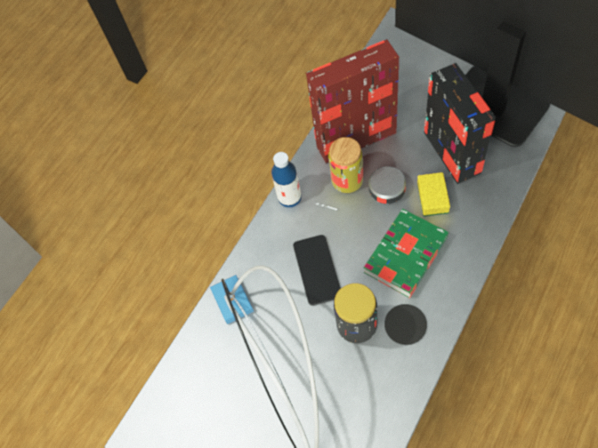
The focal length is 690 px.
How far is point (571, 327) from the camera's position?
2.28 meters

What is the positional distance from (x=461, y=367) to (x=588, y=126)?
1.09 m

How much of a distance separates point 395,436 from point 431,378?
0.454 feet

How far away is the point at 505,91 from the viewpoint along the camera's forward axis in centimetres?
157.5

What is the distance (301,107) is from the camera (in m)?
2.80

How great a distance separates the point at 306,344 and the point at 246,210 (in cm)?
140.6

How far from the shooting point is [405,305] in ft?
4.84

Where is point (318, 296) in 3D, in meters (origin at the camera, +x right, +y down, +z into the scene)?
(0.041, 0.157, 1.500)

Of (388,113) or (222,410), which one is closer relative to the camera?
(222,410)

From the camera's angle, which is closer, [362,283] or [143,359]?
[362,283]

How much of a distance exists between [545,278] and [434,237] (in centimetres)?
102.4

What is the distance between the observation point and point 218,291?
4.957 feet

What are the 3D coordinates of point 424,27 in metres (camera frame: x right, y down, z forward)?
(0.297, -0.465, 1.630)

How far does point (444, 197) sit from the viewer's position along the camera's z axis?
60.90 inches

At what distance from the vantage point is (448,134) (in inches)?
59.99

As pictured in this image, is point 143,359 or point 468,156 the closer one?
point 468,156

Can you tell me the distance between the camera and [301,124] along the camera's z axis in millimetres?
2762

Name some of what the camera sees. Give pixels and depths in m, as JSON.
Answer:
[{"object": "jar", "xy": [356, 313], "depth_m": 1.339}, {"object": "book", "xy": [406, 252], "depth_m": 1.505}, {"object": "bottle", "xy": [286, 181], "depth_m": 1.514}, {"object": "coaster", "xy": [406, 324], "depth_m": 1.454}]
